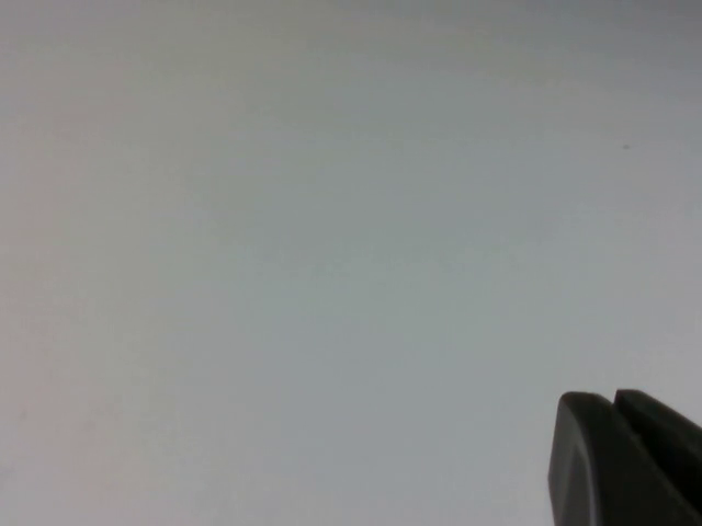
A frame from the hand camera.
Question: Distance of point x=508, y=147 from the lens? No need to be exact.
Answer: 0.44 m

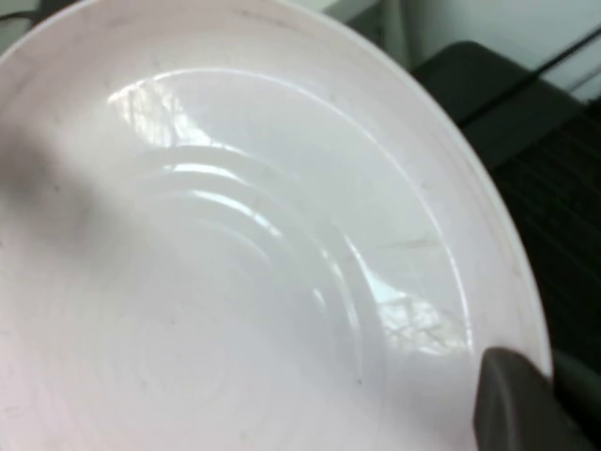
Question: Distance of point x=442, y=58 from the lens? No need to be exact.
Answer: 0.74 m

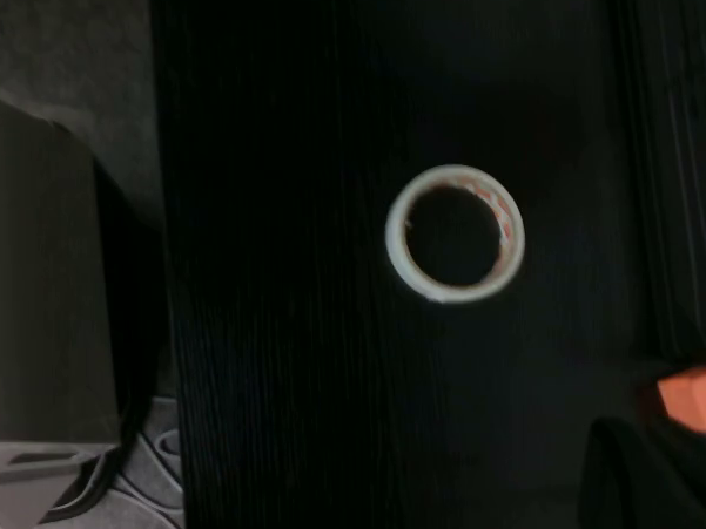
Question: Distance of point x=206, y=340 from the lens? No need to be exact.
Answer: 0.45 m

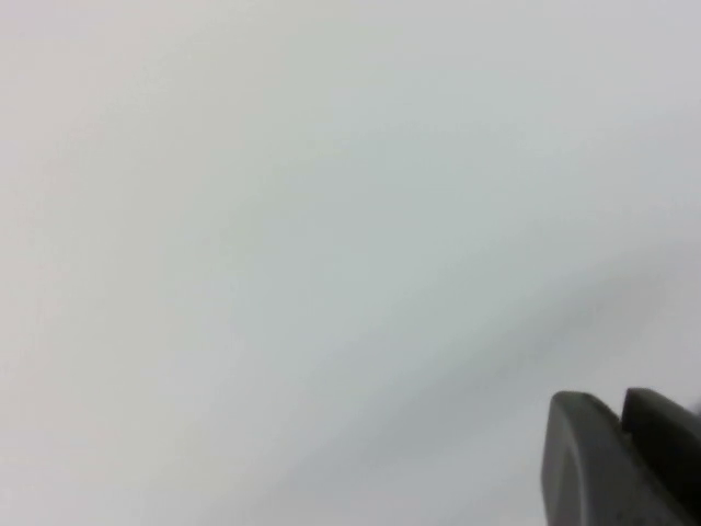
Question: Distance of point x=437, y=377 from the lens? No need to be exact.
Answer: 0.32 m

